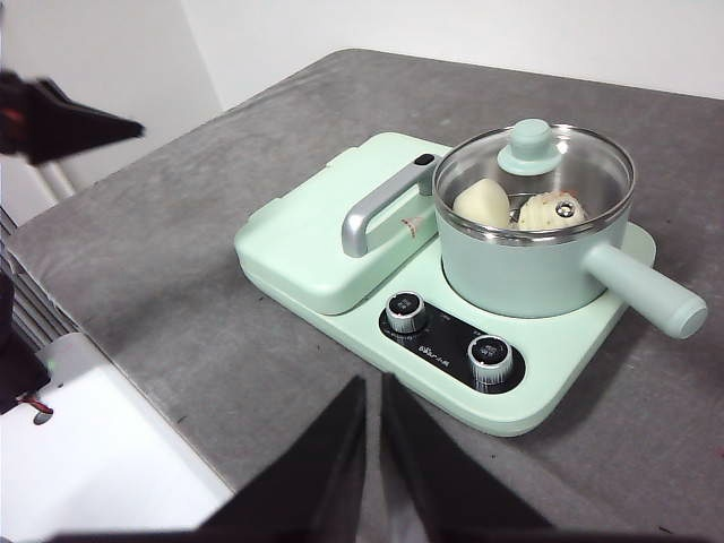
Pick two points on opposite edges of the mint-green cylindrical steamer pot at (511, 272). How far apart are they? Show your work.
Physical size ≈ 16.0 cm
Edge pixels: (561, 313), (585, 129)
Size in pixels = √((585 - 561)² + (313 - 129)²) = 186 px
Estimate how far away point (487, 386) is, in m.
0.381
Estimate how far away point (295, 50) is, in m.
1.274
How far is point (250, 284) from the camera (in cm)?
60.5
